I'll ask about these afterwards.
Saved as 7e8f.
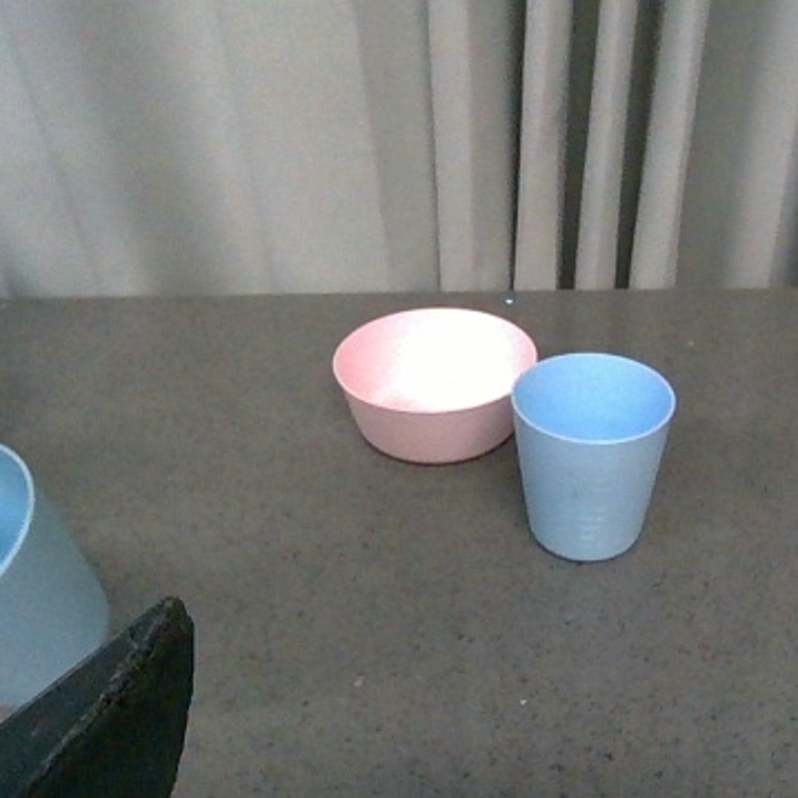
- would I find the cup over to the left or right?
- Right.
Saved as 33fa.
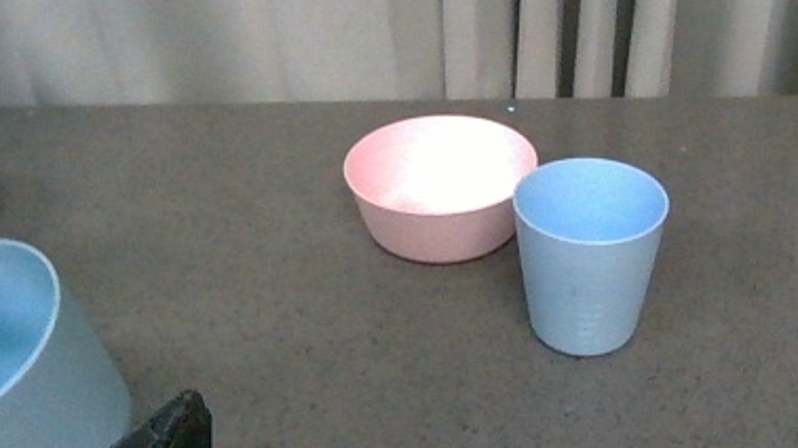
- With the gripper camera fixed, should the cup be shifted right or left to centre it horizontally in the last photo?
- Left.
